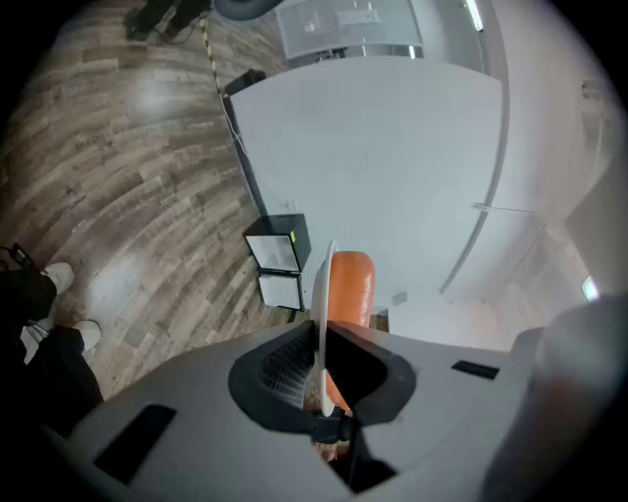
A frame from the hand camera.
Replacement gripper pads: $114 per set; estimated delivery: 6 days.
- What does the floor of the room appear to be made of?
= The floor appears to be made of wood or wood-look planks.
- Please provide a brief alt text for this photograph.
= Sideways wide-angle gripper view of a room
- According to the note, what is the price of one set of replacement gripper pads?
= $114
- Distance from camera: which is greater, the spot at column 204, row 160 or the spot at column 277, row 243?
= spot at column 277, row 243
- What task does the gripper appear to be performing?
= Holding a thin white object
